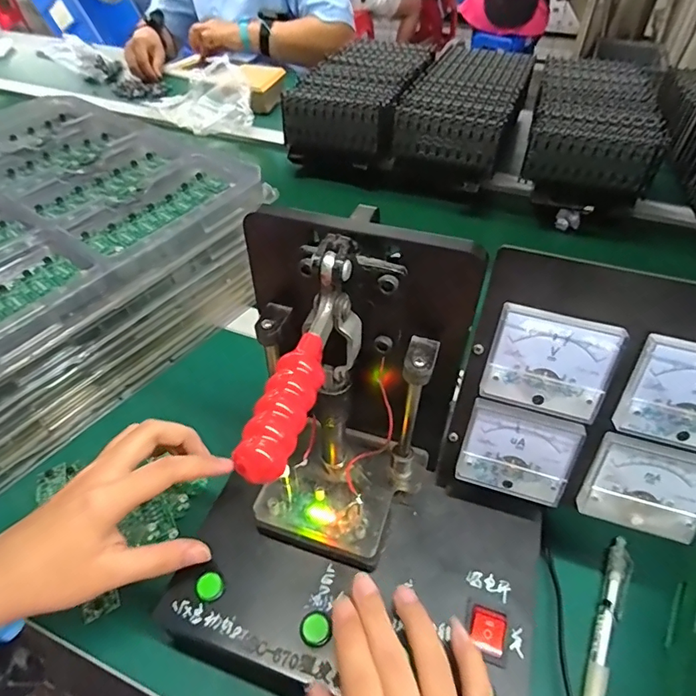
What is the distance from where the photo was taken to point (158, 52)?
41.72 inches

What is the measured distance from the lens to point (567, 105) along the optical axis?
28.63 inches

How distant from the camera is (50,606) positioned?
27.0 centimetres

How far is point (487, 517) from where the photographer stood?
327 mm

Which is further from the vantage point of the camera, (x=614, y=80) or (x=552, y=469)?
(x=614, y=80)

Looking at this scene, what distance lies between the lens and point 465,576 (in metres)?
0.298

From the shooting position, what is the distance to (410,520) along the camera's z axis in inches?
12.72

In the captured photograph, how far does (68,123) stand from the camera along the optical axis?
604mm

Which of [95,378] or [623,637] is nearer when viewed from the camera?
[623,637]

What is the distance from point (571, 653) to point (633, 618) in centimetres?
7.0

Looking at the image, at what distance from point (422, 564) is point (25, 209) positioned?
49.0 centimetres

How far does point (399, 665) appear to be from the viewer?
22.9cm

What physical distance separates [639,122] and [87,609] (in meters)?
0.848

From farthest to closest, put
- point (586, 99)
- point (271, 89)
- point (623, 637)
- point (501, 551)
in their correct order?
point (271, 89) > point (586, 99) > point (623, 637) > point (501, 551)

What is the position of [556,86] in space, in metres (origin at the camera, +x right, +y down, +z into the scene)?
(0.345, -0.434, 0.790)

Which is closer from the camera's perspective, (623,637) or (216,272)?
(623,637)

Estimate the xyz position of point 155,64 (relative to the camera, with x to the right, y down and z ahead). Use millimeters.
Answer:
(-425, -625, 1050)

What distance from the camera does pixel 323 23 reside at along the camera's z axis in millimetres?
1075

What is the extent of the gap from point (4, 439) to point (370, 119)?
62.5cm

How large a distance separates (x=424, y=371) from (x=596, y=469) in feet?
0.440

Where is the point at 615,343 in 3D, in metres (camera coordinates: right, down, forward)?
(0.146, -0.003, 0.259)

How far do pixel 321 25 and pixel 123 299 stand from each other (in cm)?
96.7

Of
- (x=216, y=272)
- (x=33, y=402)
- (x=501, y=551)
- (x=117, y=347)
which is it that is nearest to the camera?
(x=501, y=551)
